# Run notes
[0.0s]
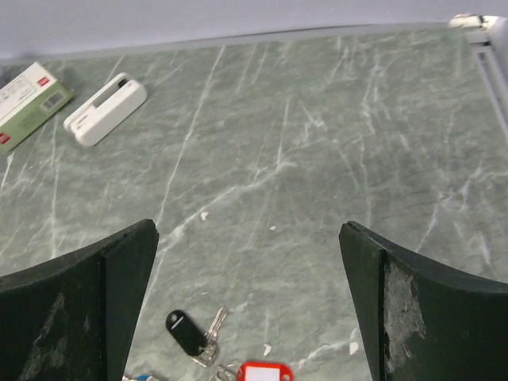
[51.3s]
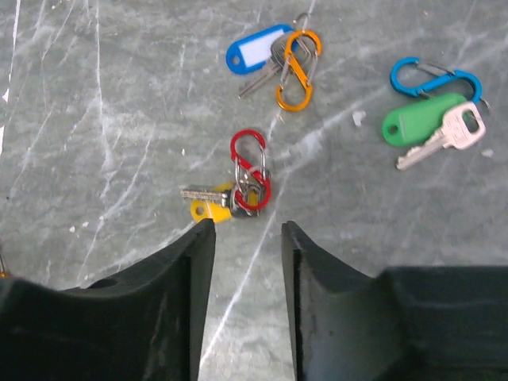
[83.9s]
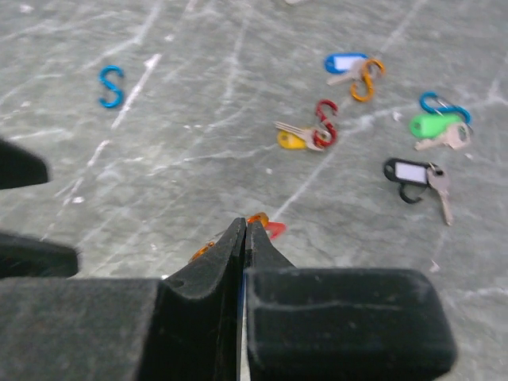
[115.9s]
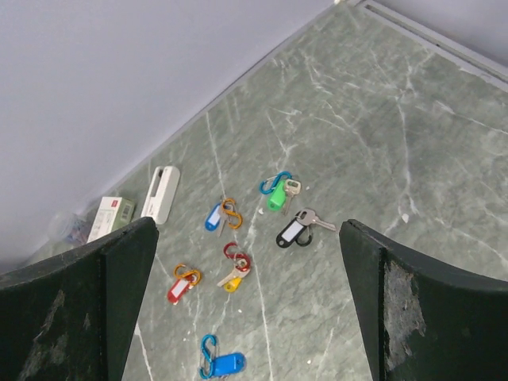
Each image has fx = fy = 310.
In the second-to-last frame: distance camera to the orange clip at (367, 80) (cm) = 32
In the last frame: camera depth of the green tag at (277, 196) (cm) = 45
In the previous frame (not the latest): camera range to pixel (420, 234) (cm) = 27
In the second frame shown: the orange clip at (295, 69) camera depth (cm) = 19
